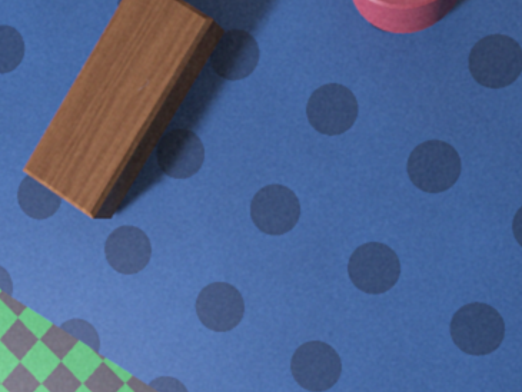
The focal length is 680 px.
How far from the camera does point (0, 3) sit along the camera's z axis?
24.8 cm

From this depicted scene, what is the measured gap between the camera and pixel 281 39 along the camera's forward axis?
22.6 cm

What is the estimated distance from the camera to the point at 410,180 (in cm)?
21.6

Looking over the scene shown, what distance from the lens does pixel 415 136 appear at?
216 millimetres

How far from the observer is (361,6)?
0.689 ft

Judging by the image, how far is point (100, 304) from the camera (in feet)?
0.776

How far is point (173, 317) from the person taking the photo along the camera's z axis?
231 mm

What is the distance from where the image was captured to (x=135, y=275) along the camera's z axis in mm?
234

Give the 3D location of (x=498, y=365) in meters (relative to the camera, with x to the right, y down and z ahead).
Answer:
(0.074, 0.053, 0.208)

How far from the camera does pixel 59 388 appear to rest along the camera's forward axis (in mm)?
240
